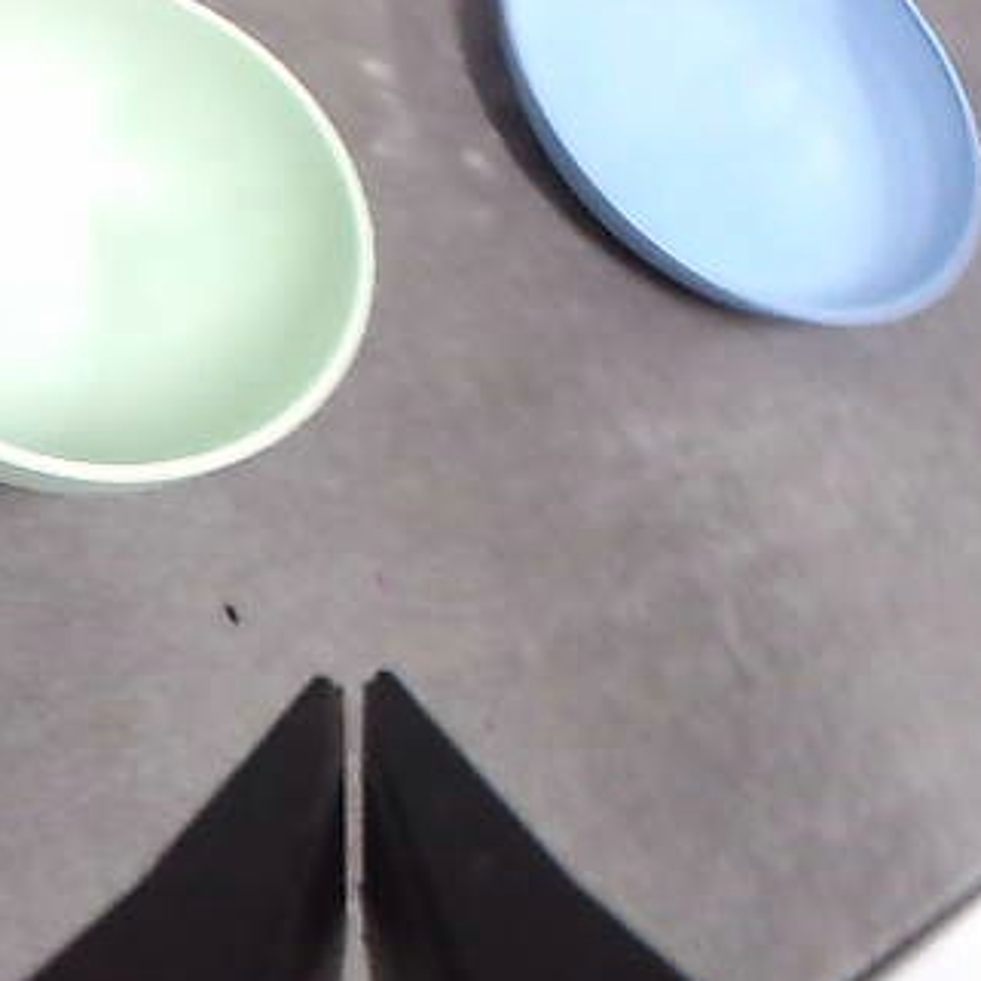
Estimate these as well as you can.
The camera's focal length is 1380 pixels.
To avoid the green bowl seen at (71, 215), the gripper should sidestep right.
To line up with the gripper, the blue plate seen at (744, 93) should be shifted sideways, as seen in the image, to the left.
